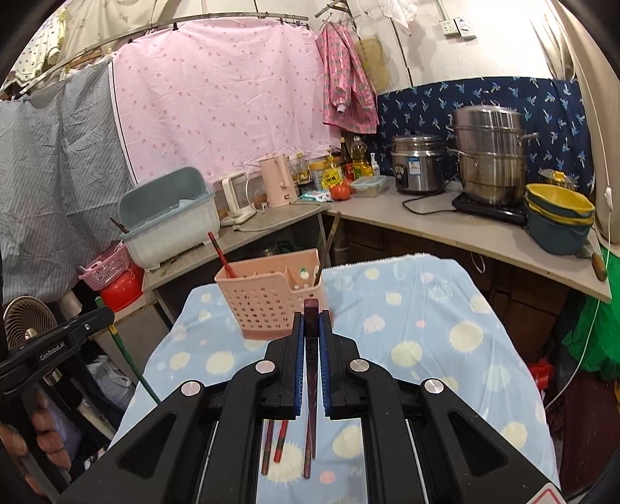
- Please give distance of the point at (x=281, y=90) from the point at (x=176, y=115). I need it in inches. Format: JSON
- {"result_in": 23.6}
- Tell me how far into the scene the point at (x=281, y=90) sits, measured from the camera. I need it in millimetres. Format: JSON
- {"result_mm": 1093}
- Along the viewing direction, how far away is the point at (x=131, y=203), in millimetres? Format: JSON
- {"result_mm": 767}
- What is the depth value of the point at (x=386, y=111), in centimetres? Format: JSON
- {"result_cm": 113.9}
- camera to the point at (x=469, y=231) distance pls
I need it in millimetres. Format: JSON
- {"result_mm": 600}
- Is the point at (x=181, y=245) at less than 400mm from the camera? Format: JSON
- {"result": false}
